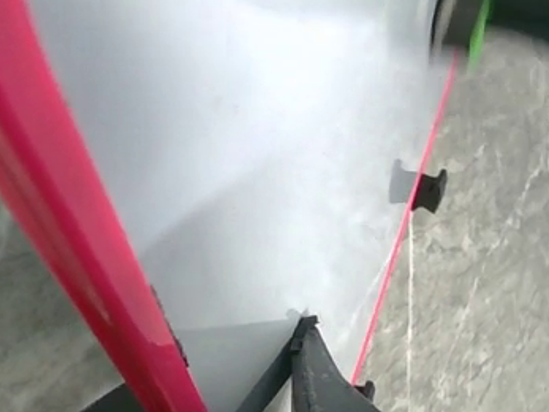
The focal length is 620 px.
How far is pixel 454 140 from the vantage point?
1.522 ft

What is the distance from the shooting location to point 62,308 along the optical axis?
24.8 cm

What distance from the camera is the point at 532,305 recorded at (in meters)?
0.516

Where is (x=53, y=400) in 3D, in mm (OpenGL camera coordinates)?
(-88, -77, -239)

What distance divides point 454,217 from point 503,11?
217mm

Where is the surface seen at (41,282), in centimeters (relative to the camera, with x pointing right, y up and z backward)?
(-9.2, -3.1, -24.4)

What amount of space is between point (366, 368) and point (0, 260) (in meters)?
0.220

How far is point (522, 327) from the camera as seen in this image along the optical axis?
0.501 meters

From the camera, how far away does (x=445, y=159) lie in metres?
0.452

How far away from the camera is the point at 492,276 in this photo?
479 millimetres

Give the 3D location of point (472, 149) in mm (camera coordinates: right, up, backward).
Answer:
(151, 42, -478)

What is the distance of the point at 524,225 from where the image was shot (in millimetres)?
522

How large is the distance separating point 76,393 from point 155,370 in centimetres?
18.8

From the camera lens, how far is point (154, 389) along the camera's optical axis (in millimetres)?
81

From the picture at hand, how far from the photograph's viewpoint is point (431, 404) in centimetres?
40.5

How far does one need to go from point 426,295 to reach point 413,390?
0.064 metres
